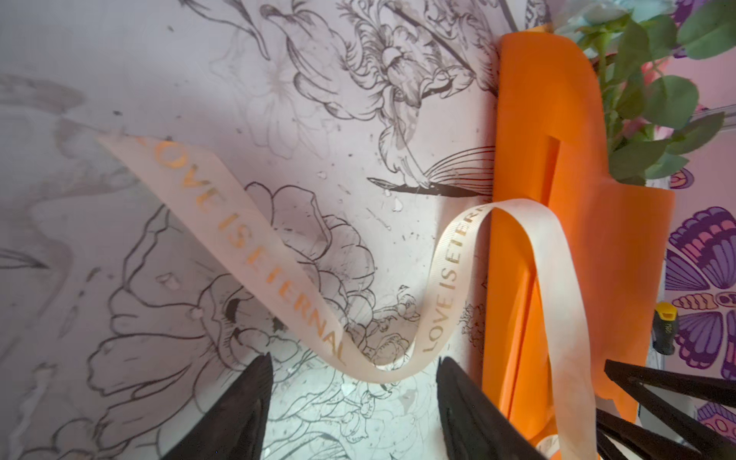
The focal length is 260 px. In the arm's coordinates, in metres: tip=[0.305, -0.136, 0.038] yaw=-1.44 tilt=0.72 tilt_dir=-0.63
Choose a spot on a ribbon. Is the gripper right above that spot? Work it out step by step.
Ribbon: at (255, 255)
Where the gripper would land: (320, 347)
Gap right in the image ≈ -0.028 m
Gap up in the image ≈ 0.039 m
Image right, in the arm's axes = (cos(yaw), sin(yaw)) = (cos(-1.44), sin(-1.44)) = (0.130, -0.991)
Image up, in the arm's axes = (-sin(yaw), cos(yaw)) = (0.991, 0.130)
Move = gap right × image right + gap up × image up = -0.028 × (0.130, -0.991) + 0.039 × (0.991, 0.130) = (0.035, 0.033) m
Goal = tip + move = (0.305, -0.136) + (0.035, 0.033) = (0.340, -0.103) m
Distance to move = √(0.035² + 0.033²) = 0.048 m
Lined up (within 0.02 m)? 0.048 ≥ 0.02, so no
